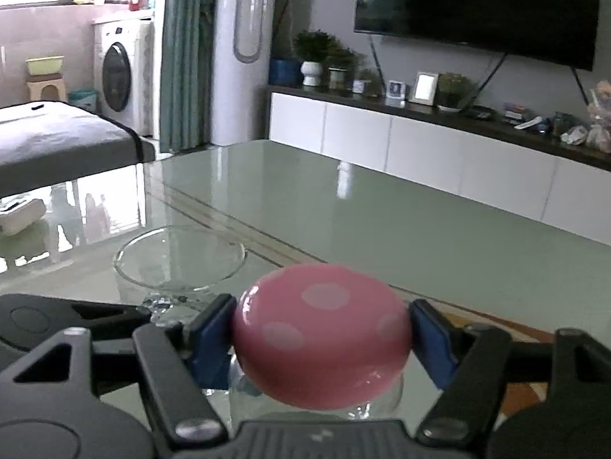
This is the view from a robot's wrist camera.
| gripper opening for the pink cap located at (322,339) (millimeters) | 53 |
| camera range to the TV cabinet located at (461,151) (millimeters) | 1695 |
